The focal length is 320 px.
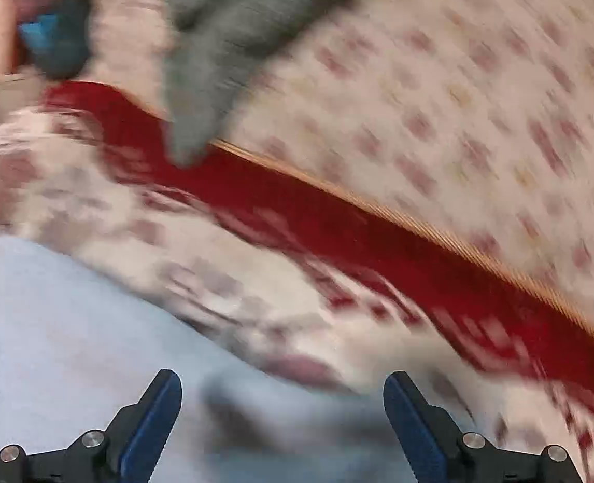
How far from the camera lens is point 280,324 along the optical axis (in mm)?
239

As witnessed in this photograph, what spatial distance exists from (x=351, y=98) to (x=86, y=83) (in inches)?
22.44

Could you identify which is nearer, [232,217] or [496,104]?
[496,104]

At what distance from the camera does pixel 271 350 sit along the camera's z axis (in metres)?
0.22

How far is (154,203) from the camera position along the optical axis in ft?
1.27

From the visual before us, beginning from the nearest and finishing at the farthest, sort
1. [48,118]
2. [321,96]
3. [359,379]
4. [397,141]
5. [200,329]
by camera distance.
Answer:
[359,379]
[200,329]
[397,141]
[321,96]
[48,118]

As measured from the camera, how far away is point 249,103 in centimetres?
39.2

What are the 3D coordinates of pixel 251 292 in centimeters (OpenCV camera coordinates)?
(-3.9, 4.3, 26.4)

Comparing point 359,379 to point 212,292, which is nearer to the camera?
point 359,379

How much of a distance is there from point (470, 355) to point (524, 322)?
0.306 ft

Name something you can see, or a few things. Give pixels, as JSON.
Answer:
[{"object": "pants", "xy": [79, 346]}]

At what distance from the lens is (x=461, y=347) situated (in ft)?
0.77

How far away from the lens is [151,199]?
396 millimetres

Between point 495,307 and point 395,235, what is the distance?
5.14 inches

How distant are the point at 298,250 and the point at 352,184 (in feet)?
0.32

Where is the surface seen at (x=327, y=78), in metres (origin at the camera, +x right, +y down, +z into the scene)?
(0.038, -0.199, 0.348)

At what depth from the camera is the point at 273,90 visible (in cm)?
37.8

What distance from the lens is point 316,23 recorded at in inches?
13.57
